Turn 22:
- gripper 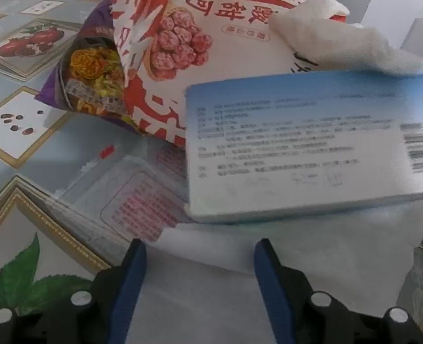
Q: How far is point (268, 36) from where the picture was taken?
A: approximately 18 cm
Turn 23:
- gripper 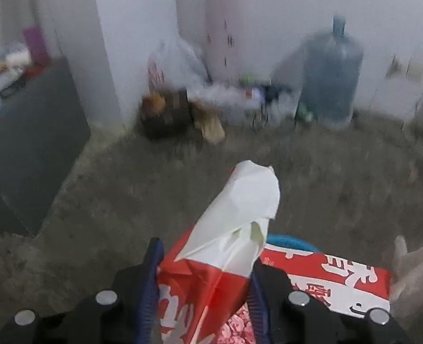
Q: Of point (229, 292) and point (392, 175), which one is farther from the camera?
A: point (392, 175)
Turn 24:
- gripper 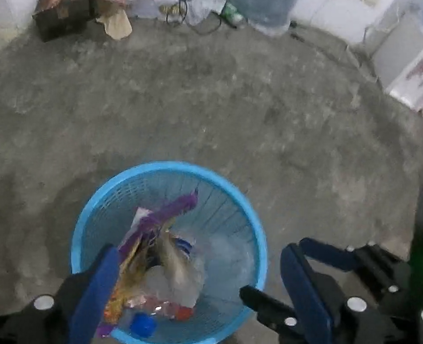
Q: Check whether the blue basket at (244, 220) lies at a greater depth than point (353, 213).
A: no
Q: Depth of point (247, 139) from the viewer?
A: approximately 69 cm
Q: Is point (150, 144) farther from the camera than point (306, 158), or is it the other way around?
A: point (306, 158)
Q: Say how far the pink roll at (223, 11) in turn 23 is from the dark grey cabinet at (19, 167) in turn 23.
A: approximately 97 cm
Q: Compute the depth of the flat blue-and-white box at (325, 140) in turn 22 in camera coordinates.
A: approximately 13 cm
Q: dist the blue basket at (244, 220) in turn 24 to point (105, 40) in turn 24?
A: approximately 70 cm
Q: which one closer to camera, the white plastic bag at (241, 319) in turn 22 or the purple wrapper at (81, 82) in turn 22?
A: the white plastic bag
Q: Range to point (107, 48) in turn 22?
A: approximately 16 cm
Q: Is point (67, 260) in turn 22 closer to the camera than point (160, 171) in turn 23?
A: yes
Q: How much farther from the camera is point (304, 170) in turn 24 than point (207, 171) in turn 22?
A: 57 cm
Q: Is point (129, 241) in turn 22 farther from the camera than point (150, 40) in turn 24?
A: no
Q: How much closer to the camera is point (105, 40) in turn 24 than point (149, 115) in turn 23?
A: 31 cm
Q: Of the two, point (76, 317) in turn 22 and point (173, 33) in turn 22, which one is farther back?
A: point (173, 33) in turn 22
